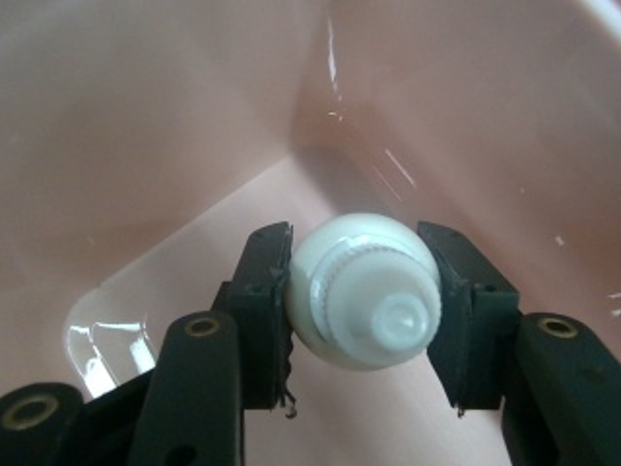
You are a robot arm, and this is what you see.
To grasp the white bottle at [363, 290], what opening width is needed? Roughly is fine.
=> 3 centimetres
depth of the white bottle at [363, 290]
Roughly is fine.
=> 8 centimetres
